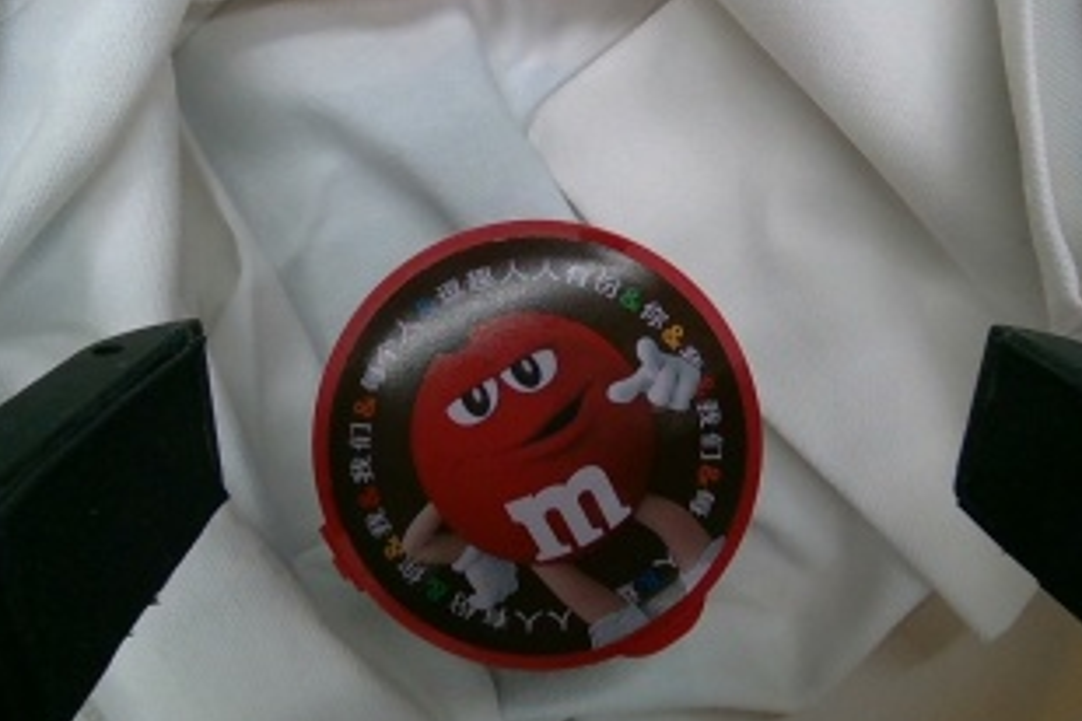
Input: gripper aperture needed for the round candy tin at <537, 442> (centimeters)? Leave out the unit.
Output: 6.0
